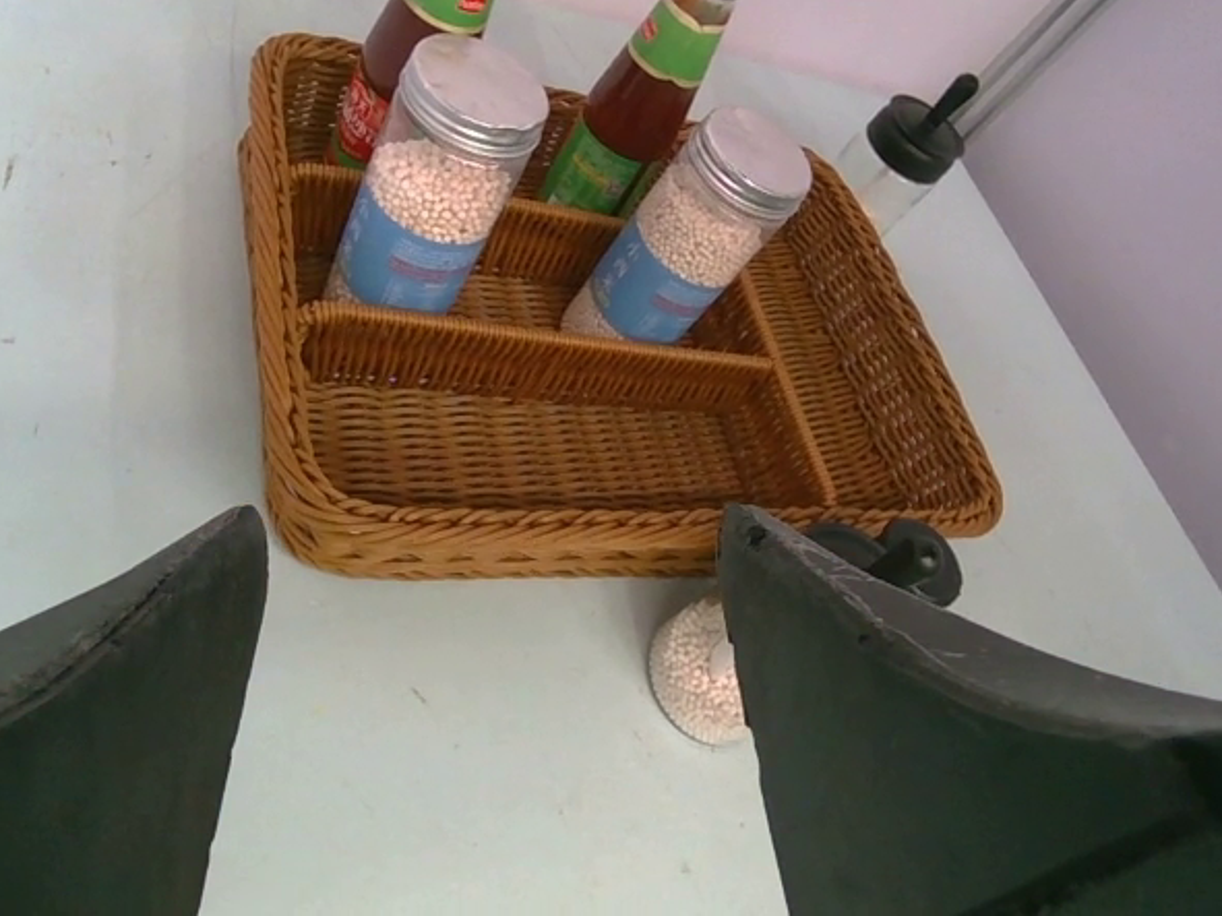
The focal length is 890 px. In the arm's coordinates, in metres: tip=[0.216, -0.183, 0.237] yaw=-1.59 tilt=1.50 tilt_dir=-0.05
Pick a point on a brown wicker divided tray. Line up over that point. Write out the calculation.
Brown wicker divided tray: at (499, 449)
Spot straight below the gripper: (250, 809)
Gap right in the picture: about 0.092 m
Gap up in the picture: about 0.172 m
Picture right, in the arm's axes = (cos(yaw), sin(yaw)) = (cos(-1.59), sin(-1.59)) = (-0.019, -1.000)
Picture up, in the arm's axes = (-sin(yaw), cos(yaw)) = (1.000, -0.019)
Move = gap right * picture right + gap up * picture up = 0.092 * (-0.019, -1.000) + 0.172 * (1.000, -0.019) = (0.170, -0.095) m
New position = tip + move = (0.216, -0.183) + (0.170, -0.095) = (0.386, -0.278) m
Length of the move = sqrt(0.170^2 + (-0.095)^2) = 0.195 m
Lined up before the move (within 0.02 m)? 0.195 >= 0.02, so no
